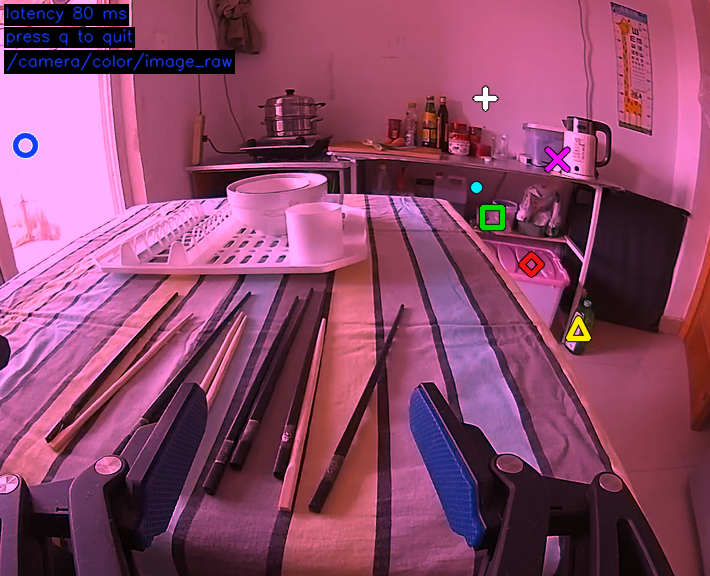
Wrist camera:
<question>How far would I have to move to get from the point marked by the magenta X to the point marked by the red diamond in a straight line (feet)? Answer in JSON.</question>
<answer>{"value_ft": 1.6}</answer>
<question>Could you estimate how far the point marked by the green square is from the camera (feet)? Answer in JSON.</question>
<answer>{"value_ft": 5.4}</answer>
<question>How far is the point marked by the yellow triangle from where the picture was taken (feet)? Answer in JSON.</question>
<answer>{"value_ft": 4.6}</answer>
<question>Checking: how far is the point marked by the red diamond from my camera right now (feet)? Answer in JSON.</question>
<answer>{"value_ft": 4.8}</answer>
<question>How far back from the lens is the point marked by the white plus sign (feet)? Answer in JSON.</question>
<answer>{"value_ft": 5.1}</answer>
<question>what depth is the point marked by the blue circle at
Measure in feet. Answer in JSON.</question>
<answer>{"value_ft": 6.7}</answer>
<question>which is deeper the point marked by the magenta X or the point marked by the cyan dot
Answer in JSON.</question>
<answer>{"value": "point marked by the cyan dot"}</answer>
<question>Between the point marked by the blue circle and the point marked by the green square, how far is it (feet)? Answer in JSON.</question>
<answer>{"value_ft": 11.4}</answer>
